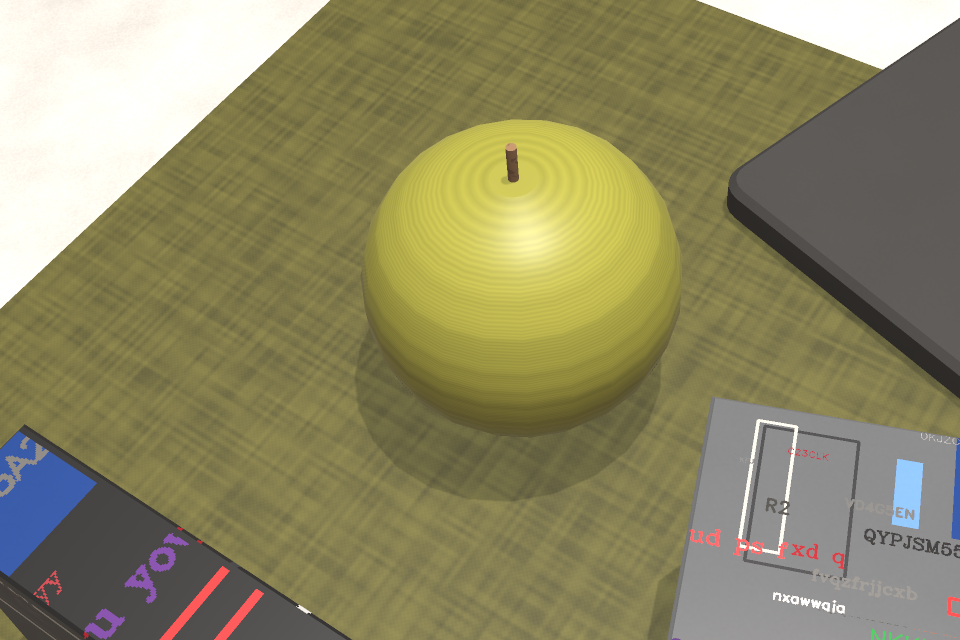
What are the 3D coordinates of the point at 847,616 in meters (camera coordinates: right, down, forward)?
(0.065, 0.052, 0.236)

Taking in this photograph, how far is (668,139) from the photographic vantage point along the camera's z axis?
1.325ft

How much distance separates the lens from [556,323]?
29.3 centimetres

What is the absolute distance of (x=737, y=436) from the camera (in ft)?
0.851

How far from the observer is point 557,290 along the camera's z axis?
0.960 feet

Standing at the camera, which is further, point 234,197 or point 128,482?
point 234,197

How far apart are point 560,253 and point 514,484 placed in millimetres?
72

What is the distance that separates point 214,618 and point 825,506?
114mm

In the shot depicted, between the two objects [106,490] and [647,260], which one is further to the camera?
[647,260]

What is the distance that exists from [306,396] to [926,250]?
0.170 meters

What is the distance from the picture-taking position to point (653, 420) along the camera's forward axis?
346 millimetres

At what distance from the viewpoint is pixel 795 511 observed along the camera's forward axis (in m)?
0.249

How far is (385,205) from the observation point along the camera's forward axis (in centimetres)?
31.7

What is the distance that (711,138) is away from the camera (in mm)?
403

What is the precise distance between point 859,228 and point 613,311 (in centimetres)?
10.0

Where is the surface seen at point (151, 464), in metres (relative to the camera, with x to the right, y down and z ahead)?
(-0.086, 0.038, 0.349)

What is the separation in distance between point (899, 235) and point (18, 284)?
250 millimetres

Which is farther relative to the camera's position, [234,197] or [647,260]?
[234,197]

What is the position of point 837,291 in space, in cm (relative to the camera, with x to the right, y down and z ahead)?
(9.6, -0.8, 35.9)

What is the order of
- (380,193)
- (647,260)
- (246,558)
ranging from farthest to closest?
1. (380,193)
2. (246,558)
3. (647,260)

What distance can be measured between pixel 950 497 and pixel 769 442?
34 millimetres

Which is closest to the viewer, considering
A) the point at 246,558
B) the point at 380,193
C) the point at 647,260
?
the point at 647,260

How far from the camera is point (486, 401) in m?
0.305
